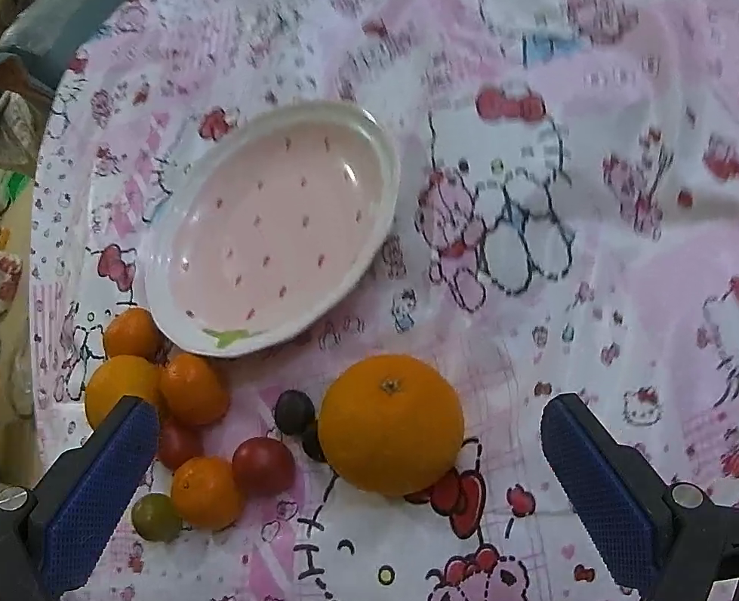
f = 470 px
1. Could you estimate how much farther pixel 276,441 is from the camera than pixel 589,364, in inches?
1.9 inches
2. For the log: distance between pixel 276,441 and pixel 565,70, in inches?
11.1 inches
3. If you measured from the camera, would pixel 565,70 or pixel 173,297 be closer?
pixel 565,70
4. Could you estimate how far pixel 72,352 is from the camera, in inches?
13.1 inches
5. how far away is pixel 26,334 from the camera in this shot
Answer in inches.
53.6 inches
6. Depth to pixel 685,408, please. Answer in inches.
6.2 inches
